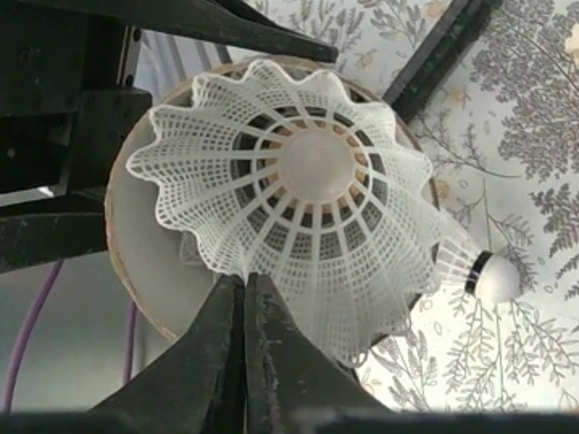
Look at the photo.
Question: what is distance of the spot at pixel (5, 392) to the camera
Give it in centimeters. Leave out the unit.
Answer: 67.4

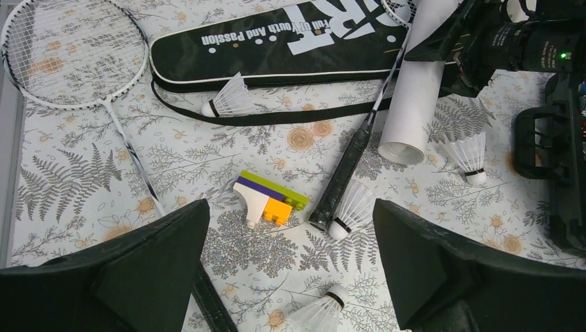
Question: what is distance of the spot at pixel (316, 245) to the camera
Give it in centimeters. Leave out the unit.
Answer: 39.9

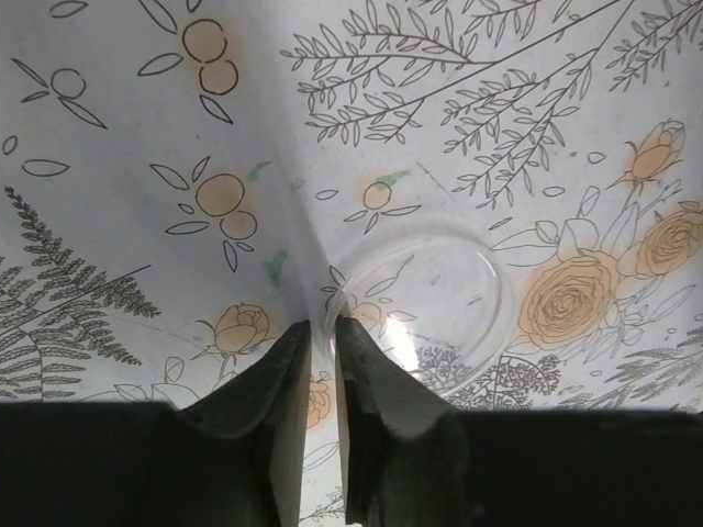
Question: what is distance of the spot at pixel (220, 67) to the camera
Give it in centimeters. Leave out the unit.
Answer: 10.8

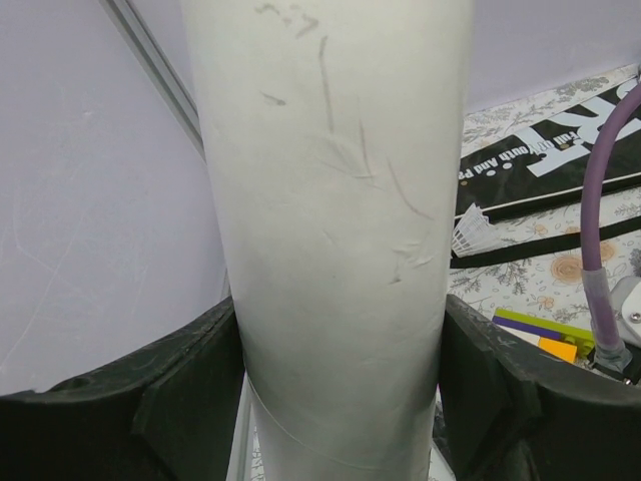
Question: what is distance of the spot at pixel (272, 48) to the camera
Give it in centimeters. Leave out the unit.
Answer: 7.3

